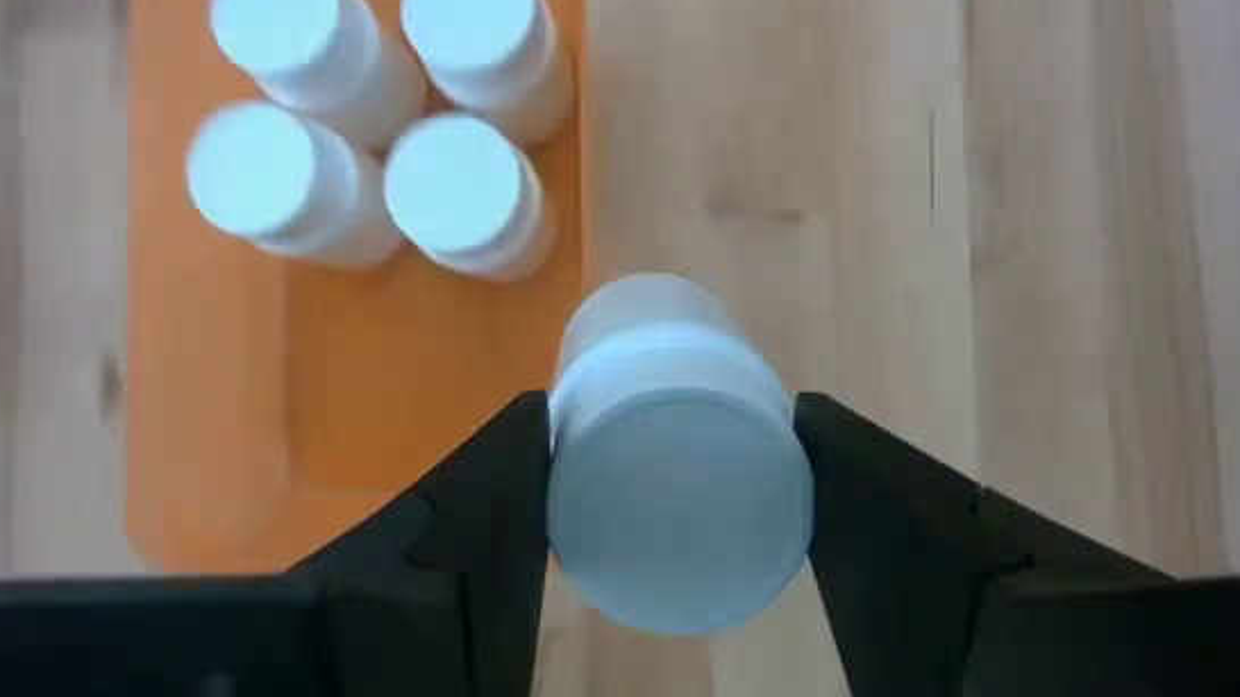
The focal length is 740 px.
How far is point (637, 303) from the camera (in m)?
0.127
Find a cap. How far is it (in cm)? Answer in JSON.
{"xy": [455, 166], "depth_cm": 19.5}
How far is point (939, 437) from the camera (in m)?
0.276
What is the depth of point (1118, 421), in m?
0.274
